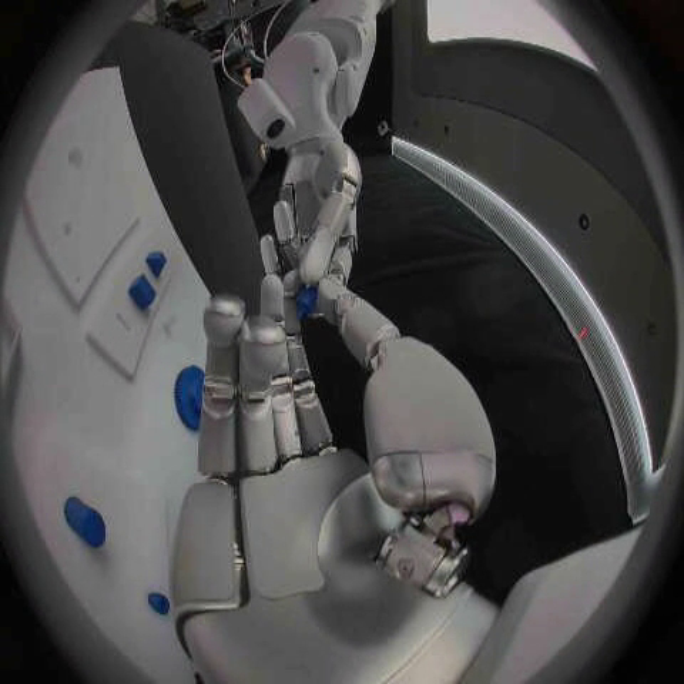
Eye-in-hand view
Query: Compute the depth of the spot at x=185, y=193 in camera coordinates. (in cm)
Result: 21.1 centimetres
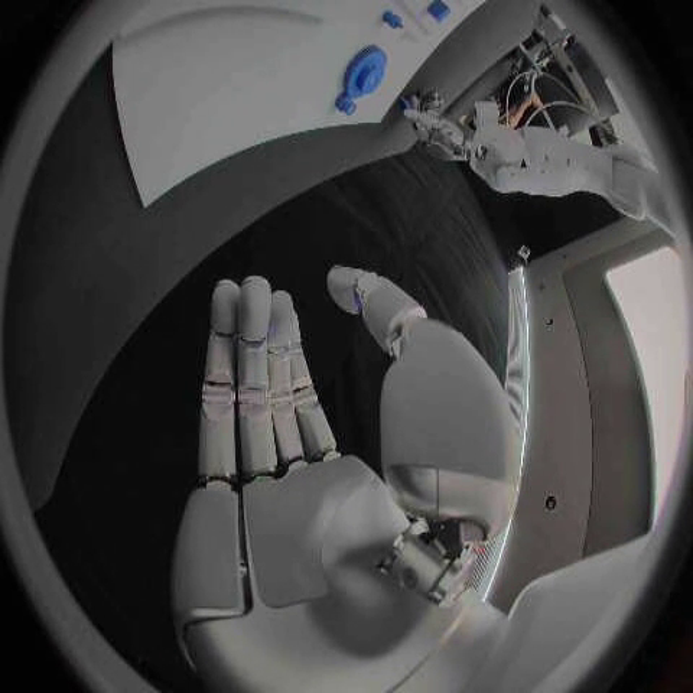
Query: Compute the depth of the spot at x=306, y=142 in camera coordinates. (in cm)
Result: 21.2 centimetres
